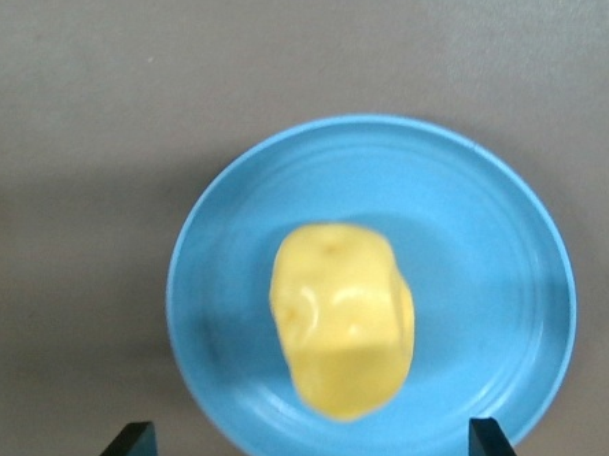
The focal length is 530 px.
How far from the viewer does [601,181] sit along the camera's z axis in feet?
0.81

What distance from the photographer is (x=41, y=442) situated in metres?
0.34

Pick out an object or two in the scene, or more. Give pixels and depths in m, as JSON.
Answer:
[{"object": "blue plate", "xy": [497, 267], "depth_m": 0.257}, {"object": "potato", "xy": [342, 318], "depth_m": 0.235}]

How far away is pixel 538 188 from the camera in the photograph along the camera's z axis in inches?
9.99

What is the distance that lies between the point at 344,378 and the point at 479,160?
0.387ft

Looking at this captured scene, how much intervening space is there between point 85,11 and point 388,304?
8.13 inches

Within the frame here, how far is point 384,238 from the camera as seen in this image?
0.26 metres

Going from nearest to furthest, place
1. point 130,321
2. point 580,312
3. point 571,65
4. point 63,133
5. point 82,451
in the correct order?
point 571,65 < point 580,312 < point 63,133 < point 130,321 < point 82,451

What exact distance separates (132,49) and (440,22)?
0.498ft

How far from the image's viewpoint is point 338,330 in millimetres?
235

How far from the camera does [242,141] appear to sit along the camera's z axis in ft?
0.90

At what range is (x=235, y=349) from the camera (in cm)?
29.2

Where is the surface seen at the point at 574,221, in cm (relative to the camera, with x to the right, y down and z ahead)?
(13.4, -0.4, 25.4)

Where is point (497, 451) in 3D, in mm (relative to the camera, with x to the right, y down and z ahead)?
(47, 55, 125)

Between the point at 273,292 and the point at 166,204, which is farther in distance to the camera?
the point at 166,204

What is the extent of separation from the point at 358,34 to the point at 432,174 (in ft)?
0.25

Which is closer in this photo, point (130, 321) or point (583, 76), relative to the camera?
point (583, 76)

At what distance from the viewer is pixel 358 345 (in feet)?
0.78
